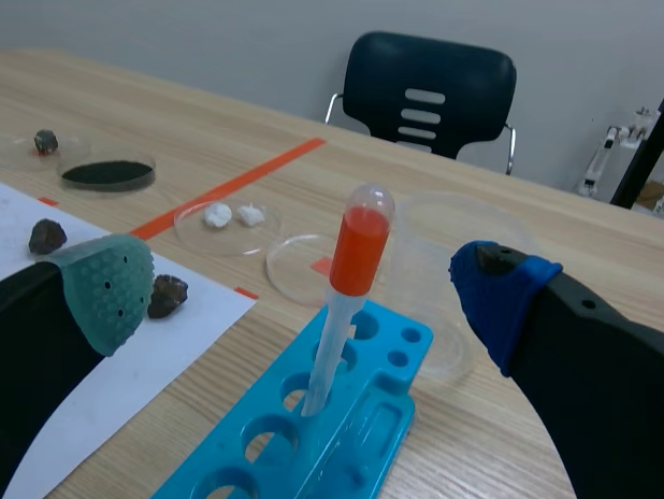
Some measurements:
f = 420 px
* **dropper position in the image:** x=352, y=282
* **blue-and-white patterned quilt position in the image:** not in the image
* **the point at x=181, y=304 depth (from camera) (millimeters):** 288
* **the orange bulb depth (millimeters):** 100
